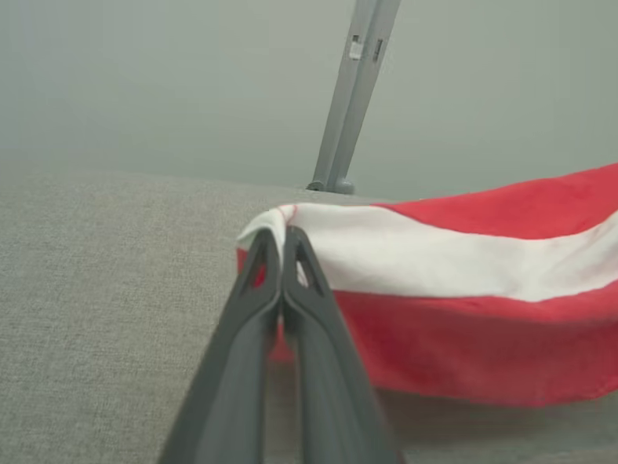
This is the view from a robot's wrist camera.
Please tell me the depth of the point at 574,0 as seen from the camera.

Depth: 59.0 centimeters.

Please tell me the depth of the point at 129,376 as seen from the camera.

Depth: 17.8 centimeters.

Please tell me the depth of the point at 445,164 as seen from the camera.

Depth: 72.2 centimeters.

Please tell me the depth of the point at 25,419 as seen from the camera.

Depth: 15.0 centimeters.

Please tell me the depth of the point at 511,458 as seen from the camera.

Depth: 19.6 centimeters.

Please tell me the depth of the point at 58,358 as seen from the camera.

Depth: 17.5 centimeters.

